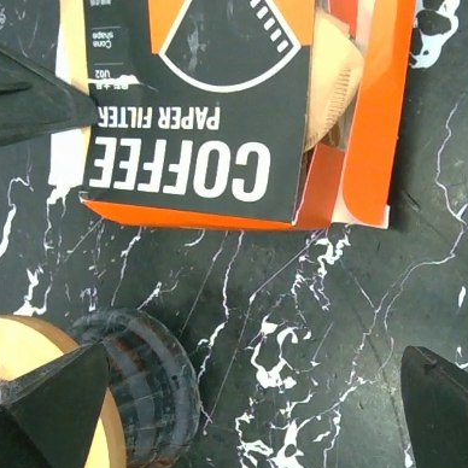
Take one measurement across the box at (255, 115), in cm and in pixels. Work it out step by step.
True span ≈ 15.3 cm
Edge pixels: (100, 115), (399, 115)
Apparent span = 399 - 100 = 299 px
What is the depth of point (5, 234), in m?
0.379
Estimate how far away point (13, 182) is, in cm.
37.0
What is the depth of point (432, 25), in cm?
25.1
